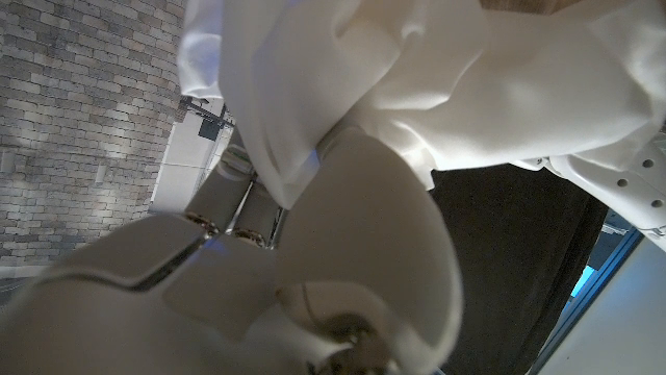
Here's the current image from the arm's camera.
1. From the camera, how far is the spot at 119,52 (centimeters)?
47
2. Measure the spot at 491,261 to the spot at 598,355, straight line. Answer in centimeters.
63
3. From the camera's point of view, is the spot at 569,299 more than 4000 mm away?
No
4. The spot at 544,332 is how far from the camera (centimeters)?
146
